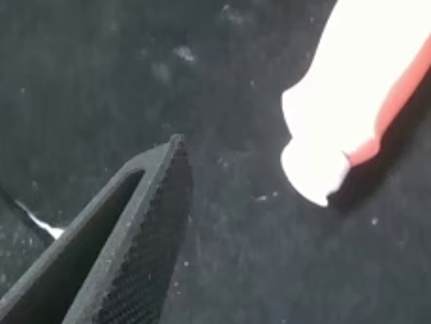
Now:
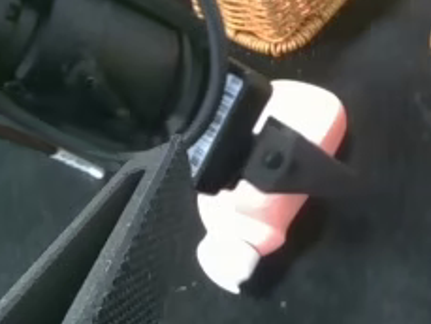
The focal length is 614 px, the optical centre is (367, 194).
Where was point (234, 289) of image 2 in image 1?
[321, 200]
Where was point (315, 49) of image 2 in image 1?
out of view
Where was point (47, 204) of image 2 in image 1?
[119, 104]
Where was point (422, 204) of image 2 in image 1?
out of view
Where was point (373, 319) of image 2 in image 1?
out of view
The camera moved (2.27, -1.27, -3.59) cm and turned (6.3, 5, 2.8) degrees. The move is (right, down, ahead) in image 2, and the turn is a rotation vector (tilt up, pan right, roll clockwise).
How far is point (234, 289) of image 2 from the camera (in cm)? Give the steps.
In image 1: (321, 200)
Lens distortion: small
Without the rotation = (321, 200) rotated by (-6.3, -5, -2.8) degrees = (268, 272)
Shift in x = 268 − 234 = 34 px
Pixels from centre = 268 − 367 = -99 px
Depth = (focal length × move right − pixels from centre × move ahead) ÷ shift = (614 × 2.27 − (-99) × (-3.59)) ÷ 34 = (1393.78 − 355.41) ÷ 34 = 1038.37 ÷ 34 = 30.5 cm
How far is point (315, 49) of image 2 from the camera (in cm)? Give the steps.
In image 1: out of view, so can't triangulate
Depth by eye ≈ 38.4 cm
